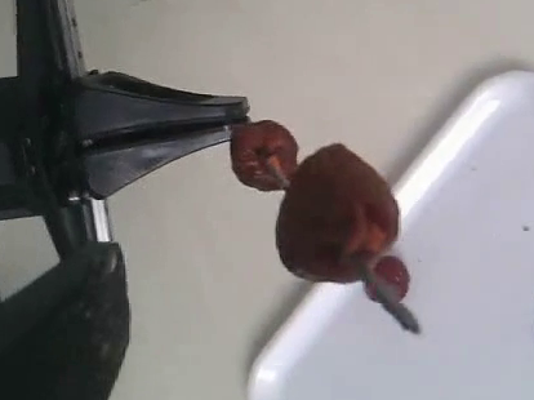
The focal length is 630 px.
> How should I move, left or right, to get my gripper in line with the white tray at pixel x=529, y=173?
Right, as far as I can tell.
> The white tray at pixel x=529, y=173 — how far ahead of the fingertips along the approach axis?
That'd be 20.9 cm.
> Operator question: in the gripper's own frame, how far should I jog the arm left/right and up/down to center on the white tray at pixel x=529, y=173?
The gripper should go 10.9 cm to the right and 7.9 cm down.
